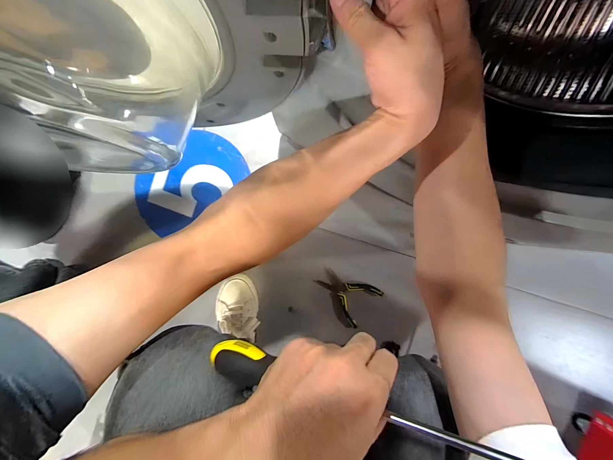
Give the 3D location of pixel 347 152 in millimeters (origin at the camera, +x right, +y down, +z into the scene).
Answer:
(39, -74, 253)

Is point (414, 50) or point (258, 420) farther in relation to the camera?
point (414, 50)

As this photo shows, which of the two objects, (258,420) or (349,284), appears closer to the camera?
(258,420)

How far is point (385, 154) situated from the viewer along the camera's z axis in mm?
240

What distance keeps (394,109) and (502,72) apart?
378 mm

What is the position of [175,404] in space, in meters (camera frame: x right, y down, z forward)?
(-0.108, 0.145, 0.221)

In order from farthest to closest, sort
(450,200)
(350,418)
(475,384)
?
(450,200)
(475,384)
(350,418)

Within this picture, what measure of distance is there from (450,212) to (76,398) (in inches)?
14.68

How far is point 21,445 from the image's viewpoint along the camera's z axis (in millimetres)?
185

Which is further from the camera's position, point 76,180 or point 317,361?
point 76,180

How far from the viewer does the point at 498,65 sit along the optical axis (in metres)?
0.460

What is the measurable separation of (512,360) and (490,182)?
16.9 centimetres

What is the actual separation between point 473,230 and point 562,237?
28.0cm

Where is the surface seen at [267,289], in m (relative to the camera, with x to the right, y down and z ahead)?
(-0.098, 0.150, 0.667)

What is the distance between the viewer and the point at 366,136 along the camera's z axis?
0.805 feet

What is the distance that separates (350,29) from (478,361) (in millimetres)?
301

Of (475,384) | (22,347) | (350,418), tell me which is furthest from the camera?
(475,384)

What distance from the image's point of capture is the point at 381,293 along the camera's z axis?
0.656 meters

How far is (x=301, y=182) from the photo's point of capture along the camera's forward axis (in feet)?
0.860

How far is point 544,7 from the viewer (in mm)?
432

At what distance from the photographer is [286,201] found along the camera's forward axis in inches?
10.34

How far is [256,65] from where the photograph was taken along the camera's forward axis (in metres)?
0.271

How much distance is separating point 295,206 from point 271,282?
441 mm
